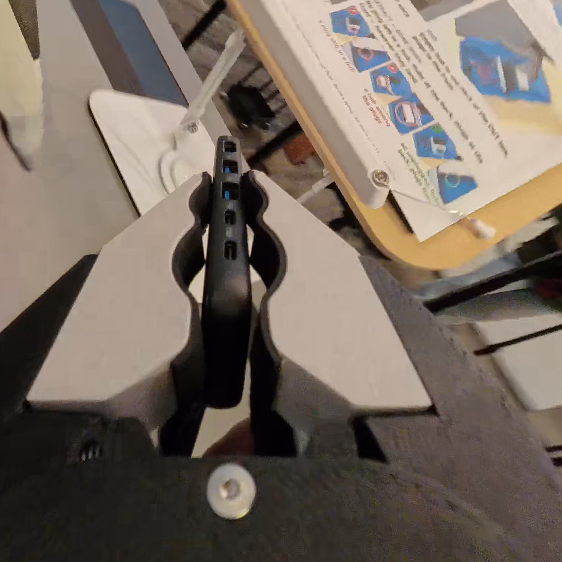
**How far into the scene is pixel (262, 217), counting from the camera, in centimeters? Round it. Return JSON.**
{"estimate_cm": 11}

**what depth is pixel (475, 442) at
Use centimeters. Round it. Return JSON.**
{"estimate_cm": 7}

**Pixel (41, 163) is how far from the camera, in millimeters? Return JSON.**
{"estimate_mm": 265}

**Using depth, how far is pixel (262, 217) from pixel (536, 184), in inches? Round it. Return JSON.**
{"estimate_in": 11}

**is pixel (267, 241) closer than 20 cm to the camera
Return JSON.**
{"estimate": true}

